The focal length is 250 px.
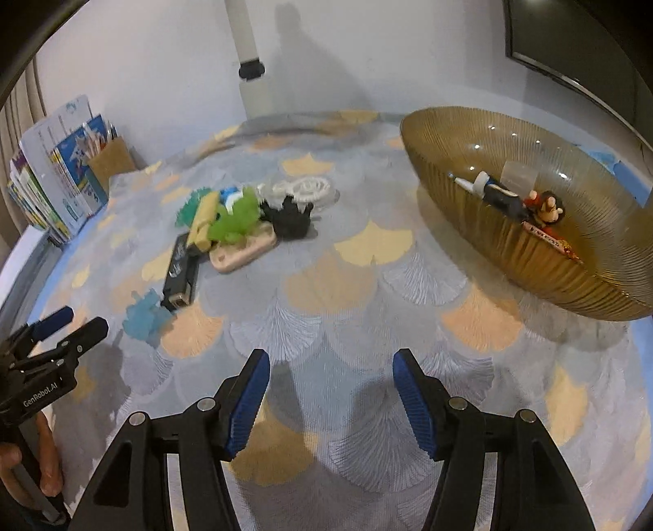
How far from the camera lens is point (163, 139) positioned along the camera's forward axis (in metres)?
0.366

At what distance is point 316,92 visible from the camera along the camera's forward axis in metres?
0.309

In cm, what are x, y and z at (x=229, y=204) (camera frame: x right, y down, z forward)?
(-8.5, -7.1, 19.5)

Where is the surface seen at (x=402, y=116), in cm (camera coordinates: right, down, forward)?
(10.6, -24.8, 29.3)

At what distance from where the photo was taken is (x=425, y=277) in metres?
0.153

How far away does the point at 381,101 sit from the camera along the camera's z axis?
313 millimetres

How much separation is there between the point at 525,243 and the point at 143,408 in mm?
228

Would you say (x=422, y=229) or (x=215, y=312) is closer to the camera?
(x=215, y=312)

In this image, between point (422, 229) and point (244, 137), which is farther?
point (244, 137)

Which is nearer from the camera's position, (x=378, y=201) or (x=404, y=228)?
(x=404, y=228)

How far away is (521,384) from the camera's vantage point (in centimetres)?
10.2

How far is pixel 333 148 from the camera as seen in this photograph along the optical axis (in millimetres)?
279

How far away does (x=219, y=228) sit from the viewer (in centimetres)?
17.1

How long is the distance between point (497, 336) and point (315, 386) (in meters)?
0.107

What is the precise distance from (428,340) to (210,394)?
0.414 ft

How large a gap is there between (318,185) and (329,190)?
0.012 meters

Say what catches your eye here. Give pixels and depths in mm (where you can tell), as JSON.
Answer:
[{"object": "white post", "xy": [251, 61]}, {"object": "pink case", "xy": [245, 250], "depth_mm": 175}, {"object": "wrapped bar", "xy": [547, 240]}, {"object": "amber ribbed bowl", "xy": [510, 253], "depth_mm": 93}, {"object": "figurine", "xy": [545, 207]}]

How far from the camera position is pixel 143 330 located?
0.460 ft
